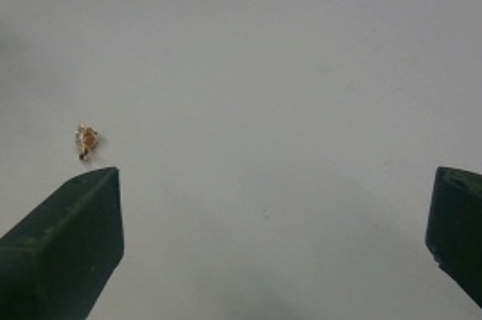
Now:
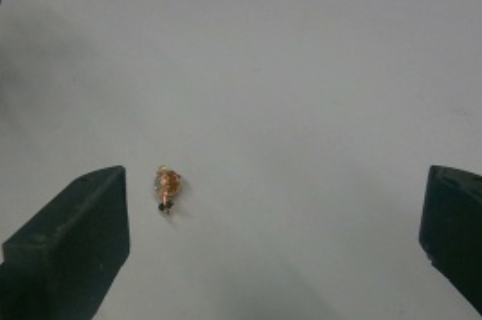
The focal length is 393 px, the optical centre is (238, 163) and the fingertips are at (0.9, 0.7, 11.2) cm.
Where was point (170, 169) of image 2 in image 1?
[88, 127]
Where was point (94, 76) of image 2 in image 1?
[29, 66]
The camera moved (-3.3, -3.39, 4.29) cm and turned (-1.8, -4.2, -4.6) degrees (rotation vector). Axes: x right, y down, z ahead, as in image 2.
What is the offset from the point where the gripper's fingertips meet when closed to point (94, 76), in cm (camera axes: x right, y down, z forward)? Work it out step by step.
Same point in image 1: (29, 66)
Lens distortion: small
Corrected for the turn = (29, 66) rotated by (1.8, 4.2, 4.6) degrees = (72, 41)
Shift in y = 41 - 76 = -35 px
Pixels from centre = 41 - 163 = -122 px
Depth = (focal length · move down - pixels from centre · move ahead) / shift = (393 · (-3.39) - (-122) · 4.29) / (-35) = (-1332.27 - (-523.38)) / (-35) = -808.89 / (-35) = 23.1 cm
Right of the camera = (x - centre x) · depth / focal length = (94 - 238) · 23.1 / 393 = -8.5 cm
Down from the camera = (y - centre y) · depth / focal length = (76 - 163) · 23.1 / 393 = -5.1 cm
Offset = (right, down, depth) - fingertips = (-8.5, -5.1, 23.1) - (0.9, 0.7, 11.2) = (-9.4, -5.8, 11.9) cm
If I closed now, would that point be between the fingertips? no
